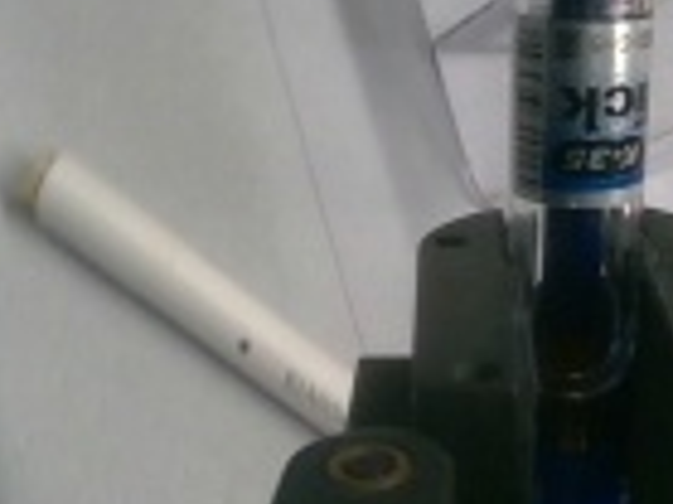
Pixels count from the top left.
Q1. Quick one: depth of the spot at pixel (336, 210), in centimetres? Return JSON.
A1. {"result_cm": 23.0}

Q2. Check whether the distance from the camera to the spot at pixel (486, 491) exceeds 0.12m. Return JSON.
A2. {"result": false}

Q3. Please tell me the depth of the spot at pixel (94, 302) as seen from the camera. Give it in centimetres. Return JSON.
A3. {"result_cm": 19.6}

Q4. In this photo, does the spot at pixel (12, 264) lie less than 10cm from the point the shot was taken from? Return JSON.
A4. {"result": false}

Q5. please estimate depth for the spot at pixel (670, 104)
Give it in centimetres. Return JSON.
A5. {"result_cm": 19.9}

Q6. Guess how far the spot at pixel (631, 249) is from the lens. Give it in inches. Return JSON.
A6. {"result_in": 3.6}

